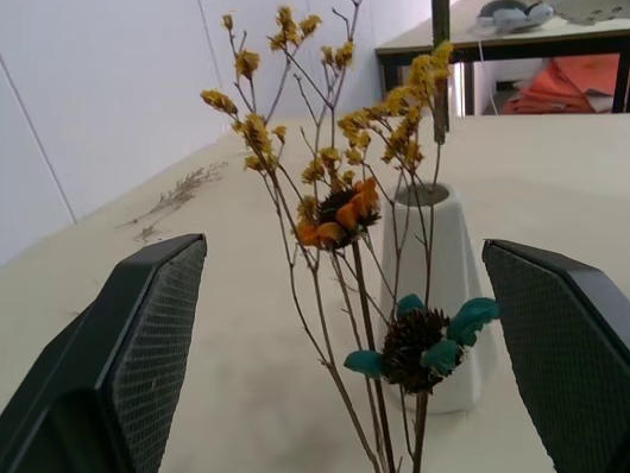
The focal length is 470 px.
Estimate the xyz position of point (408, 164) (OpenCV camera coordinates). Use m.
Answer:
(0.034, -0.026, 0.172)

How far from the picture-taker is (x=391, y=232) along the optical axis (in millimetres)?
278

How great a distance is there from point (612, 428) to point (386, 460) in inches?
5.24

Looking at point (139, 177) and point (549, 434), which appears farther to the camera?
point (139, 177)

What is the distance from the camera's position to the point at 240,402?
355mm

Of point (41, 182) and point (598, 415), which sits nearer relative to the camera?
point (598, 415)

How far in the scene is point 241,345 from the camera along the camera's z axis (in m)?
0.41

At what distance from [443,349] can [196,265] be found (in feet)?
0.27

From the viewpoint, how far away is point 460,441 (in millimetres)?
295

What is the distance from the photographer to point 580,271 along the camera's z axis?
0.08 meters

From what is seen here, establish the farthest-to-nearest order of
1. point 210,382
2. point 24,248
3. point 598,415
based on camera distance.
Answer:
point 24,248 > point 210,382 > point 598,415

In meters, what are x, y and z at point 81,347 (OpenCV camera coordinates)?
(-0.032, 0.015, 0.064)

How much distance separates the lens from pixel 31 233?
677 millimetres

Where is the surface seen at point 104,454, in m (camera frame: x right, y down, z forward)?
(-0.029, 0.030, 0.065)

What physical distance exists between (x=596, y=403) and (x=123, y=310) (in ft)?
0.23

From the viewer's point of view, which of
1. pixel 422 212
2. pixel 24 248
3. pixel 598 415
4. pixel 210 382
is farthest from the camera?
pixel 24 248

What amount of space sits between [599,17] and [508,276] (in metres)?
0.31

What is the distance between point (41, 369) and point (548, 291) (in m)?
0.08

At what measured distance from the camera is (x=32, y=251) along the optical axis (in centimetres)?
66.7

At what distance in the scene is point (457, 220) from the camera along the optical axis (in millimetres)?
266

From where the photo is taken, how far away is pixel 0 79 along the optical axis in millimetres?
615

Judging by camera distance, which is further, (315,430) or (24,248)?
(24,248)

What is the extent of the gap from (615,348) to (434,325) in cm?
9.3
